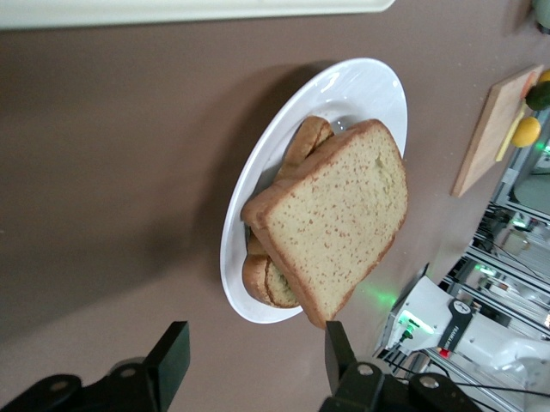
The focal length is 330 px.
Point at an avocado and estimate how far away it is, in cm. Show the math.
Pixel: (537, 99)
Opposite edges: (537, 84), (537, 110)
Size in the image = 110 - 84 = 26 px
True size ≈ 5.9 cm
Distance from the camera = focal length * true size / size in the image = 330 * 5.9 / 26 = 74.9 cm
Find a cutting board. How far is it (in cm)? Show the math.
Pixel: (503, 103)
Opposite edges: (458, 197), (519, 72)
Size in the image = sqrt((519 - 458)^2 + (197 - 72)^2) = 139 px
True size ≈ 27.2 cm
Distance from the camera = focal length * true size / size in the image = 330 * 27.2 / 139 = 64.6 cm
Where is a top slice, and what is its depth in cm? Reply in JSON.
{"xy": [327, 222], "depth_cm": 22.5}
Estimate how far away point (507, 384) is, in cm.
72.7
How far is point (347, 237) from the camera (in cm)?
23.9
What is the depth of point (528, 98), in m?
0.784
